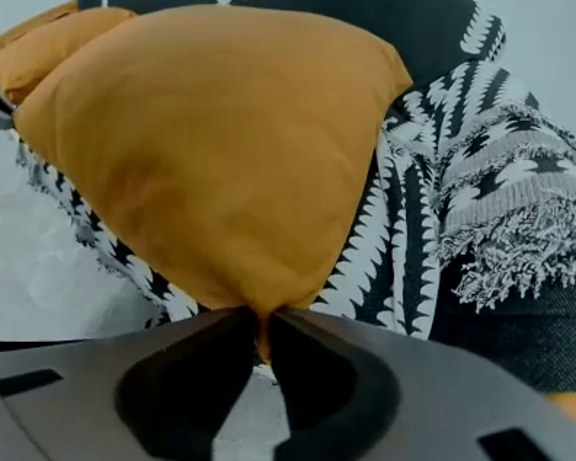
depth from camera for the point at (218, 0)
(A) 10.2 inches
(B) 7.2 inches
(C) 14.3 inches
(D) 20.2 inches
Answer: C
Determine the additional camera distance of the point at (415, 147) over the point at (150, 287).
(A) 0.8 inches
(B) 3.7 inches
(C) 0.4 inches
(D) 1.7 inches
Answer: B
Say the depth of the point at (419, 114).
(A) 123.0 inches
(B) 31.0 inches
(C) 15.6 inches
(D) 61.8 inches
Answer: C
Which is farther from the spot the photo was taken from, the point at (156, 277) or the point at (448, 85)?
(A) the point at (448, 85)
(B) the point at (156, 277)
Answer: A
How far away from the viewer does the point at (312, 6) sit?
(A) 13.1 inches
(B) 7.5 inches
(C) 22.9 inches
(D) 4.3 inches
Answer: A
